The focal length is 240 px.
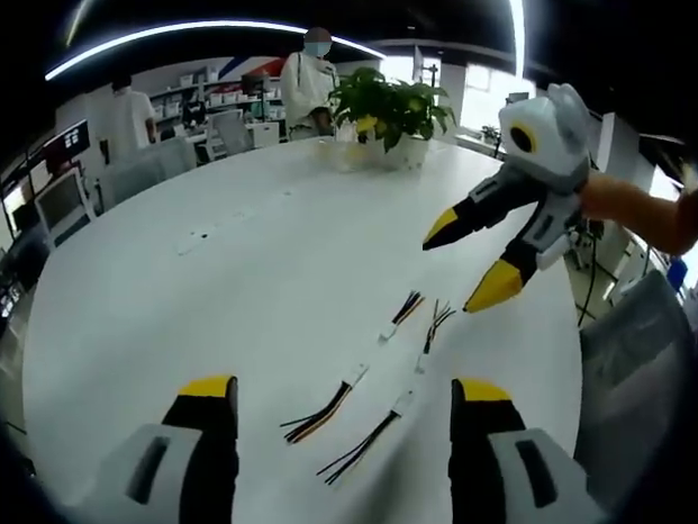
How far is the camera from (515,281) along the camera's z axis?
135 mm

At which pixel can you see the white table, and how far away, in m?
(160, 283), 0.253 m

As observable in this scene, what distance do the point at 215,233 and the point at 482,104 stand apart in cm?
574.1

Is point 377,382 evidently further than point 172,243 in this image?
No

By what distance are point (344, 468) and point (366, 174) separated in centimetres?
64.6

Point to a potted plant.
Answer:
[384,115]

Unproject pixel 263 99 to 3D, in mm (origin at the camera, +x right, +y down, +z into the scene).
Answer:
(-1543, -2973, 3353)

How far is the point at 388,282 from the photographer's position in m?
0.284

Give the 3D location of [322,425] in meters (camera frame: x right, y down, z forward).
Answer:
(-0.021, 0.124, 0.148)

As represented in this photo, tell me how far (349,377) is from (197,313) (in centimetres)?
18.2

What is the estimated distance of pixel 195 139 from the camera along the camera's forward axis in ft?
6.960

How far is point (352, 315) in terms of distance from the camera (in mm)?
240

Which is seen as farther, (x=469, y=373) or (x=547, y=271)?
(x=547, y=271)

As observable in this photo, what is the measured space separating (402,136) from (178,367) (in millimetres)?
701

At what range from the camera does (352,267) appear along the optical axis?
303mm

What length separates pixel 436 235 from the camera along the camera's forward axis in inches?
8.65

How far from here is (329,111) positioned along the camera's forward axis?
1.202 meters

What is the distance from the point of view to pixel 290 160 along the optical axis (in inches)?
29.66

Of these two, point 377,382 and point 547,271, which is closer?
point 377,382
